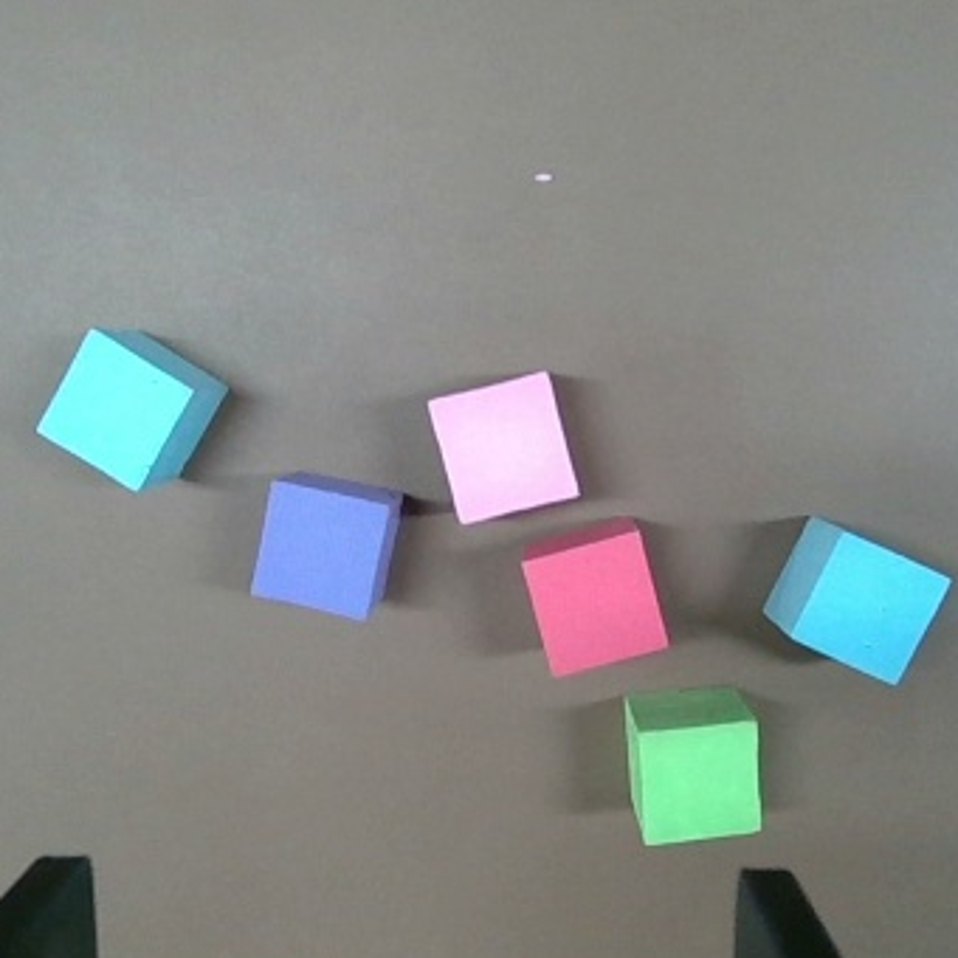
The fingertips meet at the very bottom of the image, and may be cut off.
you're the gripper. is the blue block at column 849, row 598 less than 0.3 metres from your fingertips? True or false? false
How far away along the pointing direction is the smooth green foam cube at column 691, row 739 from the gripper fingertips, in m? 0.374
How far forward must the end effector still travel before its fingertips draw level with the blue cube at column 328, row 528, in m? 0.376
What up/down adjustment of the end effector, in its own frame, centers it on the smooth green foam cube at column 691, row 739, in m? 0.085 down
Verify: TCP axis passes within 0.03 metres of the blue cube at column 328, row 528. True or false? false
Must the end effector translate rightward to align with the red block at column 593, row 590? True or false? true
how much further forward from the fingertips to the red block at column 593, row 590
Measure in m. 0.375
